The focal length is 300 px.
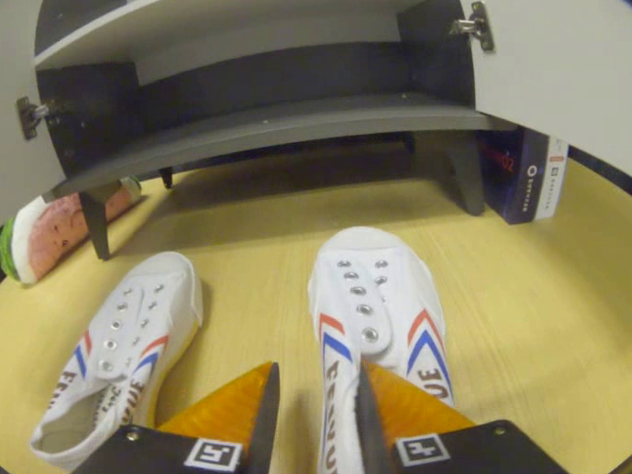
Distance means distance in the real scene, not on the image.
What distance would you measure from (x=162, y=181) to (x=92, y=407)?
0.565 metres

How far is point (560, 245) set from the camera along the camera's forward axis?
0.782 ft

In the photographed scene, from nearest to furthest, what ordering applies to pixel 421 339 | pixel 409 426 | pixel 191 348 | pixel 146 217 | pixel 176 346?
1. pixel 409 426
2. pixel 421 339
3. pixel 176 346
4. pixel 191 348
5. pixel 146 217

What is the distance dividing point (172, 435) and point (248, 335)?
0.143 meters

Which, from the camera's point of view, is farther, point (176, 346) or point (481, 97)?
point (481, 97)

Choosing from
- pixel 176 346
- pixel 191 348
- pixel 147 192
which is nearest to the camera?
pixel 176 346

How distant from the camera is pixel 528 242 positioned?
251 mm

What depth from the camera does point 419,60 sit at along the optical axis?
32.4 cm

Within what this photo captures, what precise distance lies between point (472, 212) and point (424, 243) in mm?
90

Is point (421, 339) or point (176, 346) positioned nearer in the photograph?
point (421, 339)

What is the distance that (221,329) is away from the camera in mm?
214

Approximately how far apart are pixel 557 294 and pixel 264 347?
9.89 inches

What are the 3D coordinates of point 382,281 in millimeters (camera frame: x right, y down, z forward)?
(45, 33, 190)

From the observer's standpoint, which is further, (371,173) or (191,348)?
(371,173)

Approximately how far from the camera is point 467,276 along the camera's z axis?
228 mm

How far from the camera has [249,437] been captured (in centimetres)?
7.6

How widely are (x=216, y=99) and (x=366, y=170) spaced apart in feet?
0.976

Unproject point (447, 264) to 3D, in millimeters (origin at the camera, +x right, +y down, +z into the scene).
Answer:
(119, 27, 245)

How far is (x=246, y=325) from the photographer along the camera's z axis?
216mm

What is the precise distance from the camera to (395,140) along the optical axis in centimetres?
57.5

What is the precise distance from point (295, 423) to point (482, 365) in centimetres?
12.8

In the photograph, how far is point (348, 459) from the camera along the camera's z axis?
0.271ft

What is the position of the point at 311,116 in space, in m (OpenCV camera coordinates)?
(-0.004, -0.131, 0.260)
